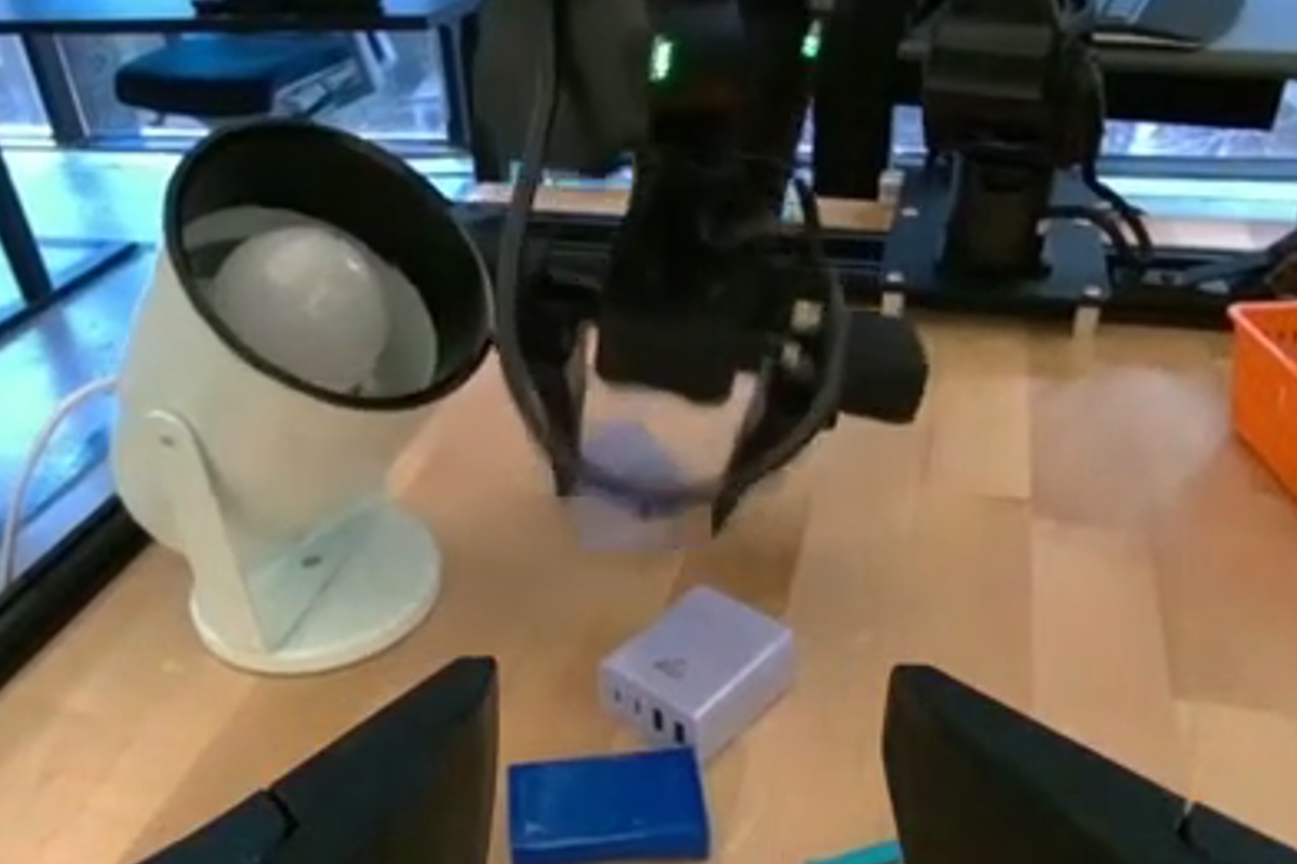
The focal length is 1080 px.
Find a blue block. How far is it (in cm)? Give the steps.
Position in the image: (597, 809)
Opposite edges: (601, 755), (611, 860)
Size in pixels = √((611 − 601)² + (860 − 755)²) = 105 px
Actual size ≈ 3.5 cm
Depth = focal length × actual size / size in pixels = 1080 × 3.5 / 105 = 36.0 cm
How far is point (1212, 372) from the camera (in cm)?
55.8
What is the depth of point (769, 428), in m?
0.395
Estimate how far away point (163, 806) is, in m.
0.367
